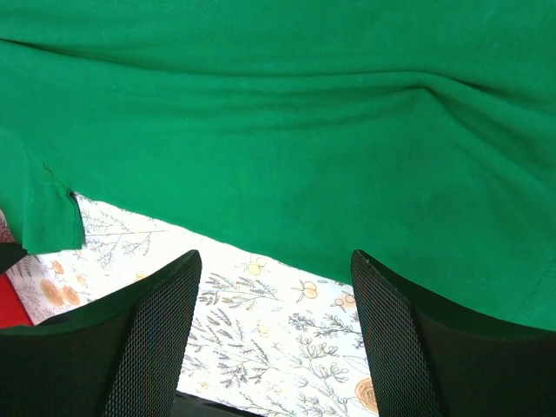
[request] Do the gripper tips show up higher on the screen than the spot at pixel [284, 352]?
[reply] Yes.
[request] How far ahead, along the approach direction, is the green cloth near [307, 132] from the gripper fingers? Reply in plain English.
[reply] Moving straight along its axis, the tool tip reaches the level of the green cloth near [307, 132] after 0.088 m.
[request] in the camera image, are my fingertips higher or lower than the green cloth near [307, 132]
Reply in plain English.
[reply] The fingertips are lower in the camera image.
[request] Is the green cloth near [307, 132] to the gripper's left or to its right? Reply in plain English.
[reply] Relative to my fingers, the green cloth near [307, 132] is on my right.
